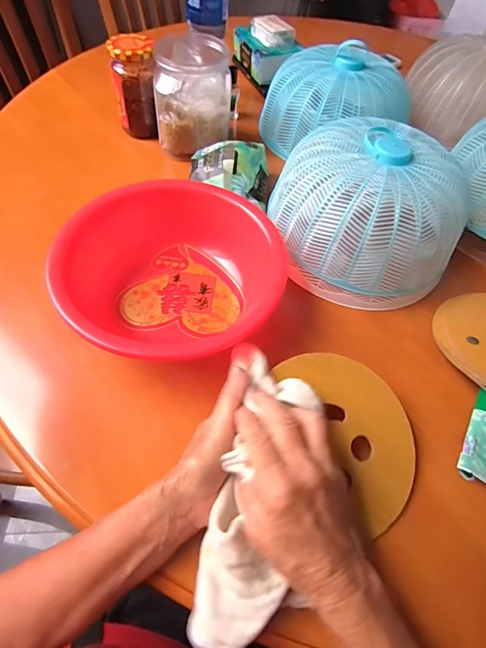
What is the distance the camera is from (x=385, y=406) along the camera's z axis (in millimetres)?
353

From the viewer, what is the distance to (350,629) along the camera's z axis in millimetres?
230

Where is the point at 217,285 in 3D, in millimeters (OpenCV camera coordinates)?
(-30, -46, 454)

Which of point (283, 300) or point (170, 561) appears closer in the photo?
point (170, 561)

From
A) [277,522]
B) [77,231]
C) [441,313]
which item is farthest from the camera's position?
[441,313]

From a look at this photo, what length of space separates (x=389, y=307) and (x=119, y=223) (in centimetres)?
32.5

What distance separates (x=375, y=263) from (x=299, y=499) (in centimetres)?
26.7

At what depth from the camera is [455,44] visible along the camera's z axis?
0.628 m

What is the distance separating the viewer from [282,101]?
0.585m

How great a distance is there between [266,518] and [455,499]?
19.9 cm

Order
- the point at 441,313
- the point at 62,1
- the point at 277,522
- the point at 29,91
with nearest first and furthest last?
the point at 277,522 → the point at 441,313 → the point at 29,91 → the point at 62,1

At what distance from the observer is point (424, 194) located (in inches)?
15.71

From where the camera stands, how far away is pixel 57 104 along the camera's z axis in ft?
2.021

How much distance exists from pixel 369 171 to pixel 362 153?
1.34 inches

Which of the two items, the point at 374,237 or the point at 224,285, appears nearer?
the point at 374,237

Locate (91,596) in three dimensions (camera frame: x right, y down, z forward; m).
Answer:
(-0.107, 0.192, 0.268)

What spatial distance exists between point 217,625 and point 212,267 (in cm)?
34.9

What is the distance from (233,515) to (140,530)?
0.227ft

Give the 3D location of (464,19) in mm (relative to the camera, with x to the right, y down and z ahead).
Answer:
(1207, -1660, 2077)

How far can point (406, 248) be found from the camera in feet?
1.318

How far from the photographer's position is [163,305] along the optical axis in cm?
43.5

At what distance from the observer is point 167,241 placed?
44.8 centimetres
